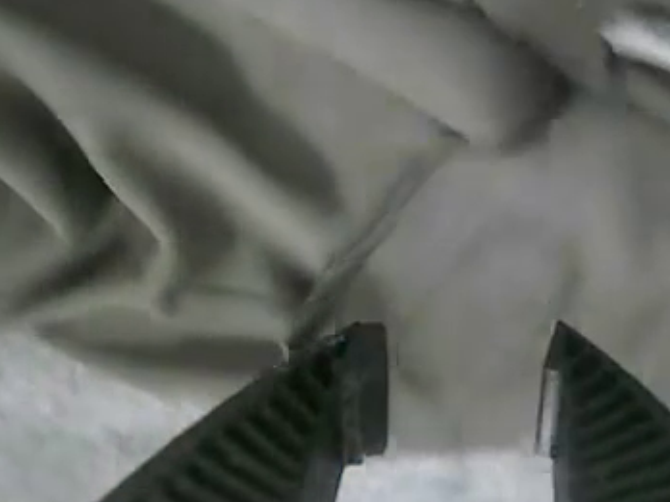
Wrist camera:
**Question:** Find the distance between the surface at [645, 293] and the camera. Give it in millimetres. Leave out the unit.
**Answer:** 196

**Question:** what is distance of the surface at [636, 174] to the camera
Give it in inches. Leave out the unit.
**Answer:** 7.2

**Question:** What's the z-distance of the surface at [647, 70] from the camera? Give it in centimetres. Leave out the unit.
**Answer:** 16.1

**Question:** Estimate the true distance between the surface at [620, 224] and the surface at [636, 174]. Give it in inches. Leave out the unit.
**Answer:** 0.5

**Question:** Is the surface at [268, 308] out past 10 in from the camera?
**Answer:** no

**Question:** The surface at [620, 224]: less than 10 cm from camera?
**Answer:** no

